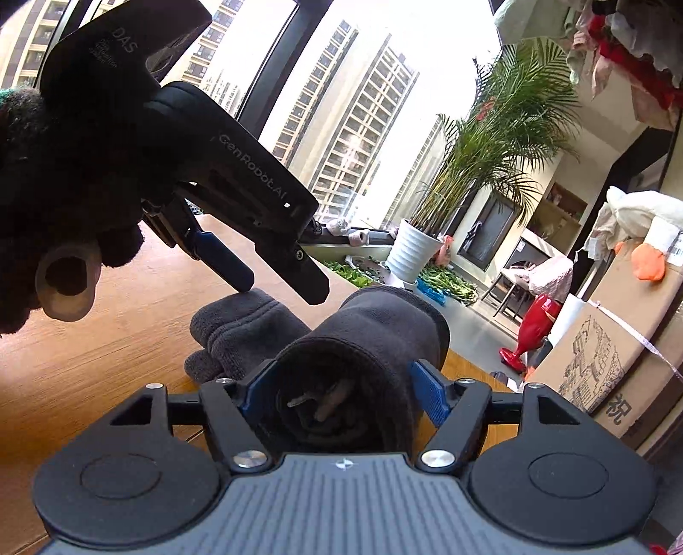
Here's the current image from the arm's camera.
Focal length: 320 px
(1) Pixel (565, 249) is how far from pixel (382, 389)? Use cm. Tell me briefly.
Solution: ~408.0 cm
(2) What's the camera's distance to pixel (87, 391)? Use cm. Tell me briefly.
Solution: Its depth is about 13.0 cm.
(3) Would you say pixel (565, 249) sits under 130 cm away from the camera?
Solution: No
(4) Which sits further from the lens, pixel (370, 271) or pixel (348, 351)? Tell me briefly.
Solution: Pixel (370, 271) is more distant.
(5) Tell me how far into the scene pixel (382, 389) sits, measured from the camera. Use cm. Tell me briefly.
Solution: 12.4 cm or so.
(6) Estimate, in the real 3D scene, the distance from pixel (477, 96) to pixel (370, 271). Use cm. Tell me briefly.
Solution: roughly 147.5 cm
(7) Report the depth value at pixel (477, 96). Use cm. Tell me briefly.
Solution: It's about 178.1 cm away.
